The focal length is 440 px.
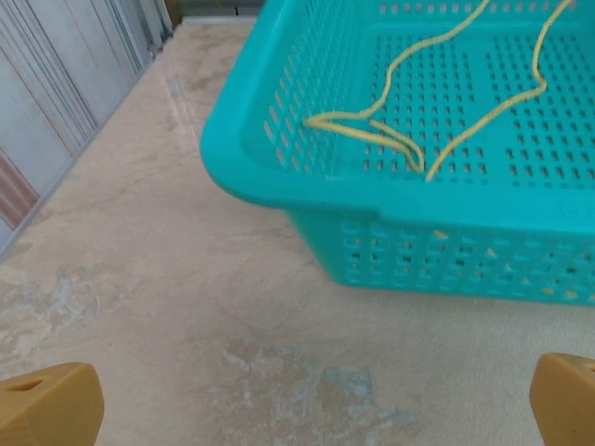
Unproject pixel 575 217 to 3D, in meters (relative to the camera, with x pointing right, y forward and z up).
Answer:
(0.073, 0.111, 0.001)

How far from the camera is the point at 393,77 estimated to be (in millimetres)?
340

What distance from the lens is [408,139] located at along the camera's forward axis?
284 millimetres

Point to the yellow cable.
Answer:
[355, 132]

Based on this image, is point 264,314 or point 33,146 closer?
point 264,314

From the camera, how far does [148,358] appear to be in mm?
212

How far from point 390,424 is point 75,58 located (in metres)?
0.404

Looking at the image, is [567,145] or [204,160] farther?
[567,145]

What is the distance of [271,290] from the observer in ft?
0.753

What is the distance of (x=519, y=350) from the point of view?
194 mm

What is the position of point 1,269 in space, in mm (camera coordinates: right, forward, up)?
(-176, 260, -28)

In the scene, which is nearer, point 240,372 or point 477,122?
point 240,372

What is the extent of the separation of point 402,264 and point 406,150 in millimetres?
111

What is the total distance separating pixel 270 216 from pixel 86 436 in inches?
7.16

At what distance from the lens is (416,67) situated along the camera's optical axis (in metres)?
0.347

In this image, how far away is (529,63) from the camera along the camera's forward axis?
1.088 ft

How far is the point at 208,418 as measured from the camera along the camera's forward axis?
19.1cm
